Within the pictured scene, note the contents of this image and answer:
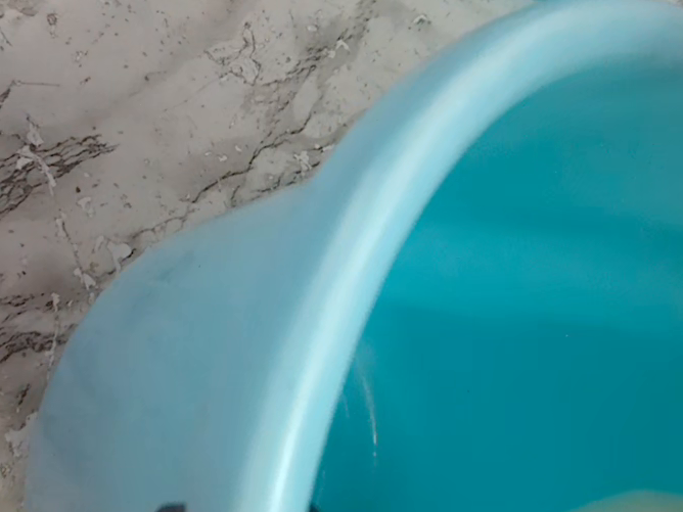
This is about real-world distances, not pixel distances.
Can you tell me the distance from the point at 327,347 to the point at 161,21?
12.46 inches

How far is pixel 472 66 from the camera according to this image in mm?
103

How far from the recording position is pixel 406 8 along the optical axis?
42.8 centimetres

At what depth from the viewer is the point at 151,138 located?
330 mm

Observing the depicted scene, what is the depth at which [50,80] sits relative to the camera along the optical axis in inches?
12.43

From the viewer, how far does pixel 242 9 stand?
0.378 m

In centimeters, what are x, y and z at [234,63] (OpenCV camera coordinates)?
(-6.0, -9.9, 36.4)

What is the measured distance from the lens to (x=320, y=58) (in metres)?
0.389

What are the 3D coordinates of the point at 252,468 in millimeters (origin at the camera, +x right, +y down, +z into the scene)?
(-10, 20, 75)

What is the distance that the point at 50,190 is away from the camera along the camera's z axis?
30.1 cm

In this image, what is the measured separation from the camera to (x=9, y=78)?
1.008 ft

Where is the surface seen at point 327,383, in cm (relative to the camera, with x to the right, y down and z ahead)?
(-0.2, 1.3, 7.9)

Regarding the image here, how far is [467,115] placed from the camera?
100 millimetres
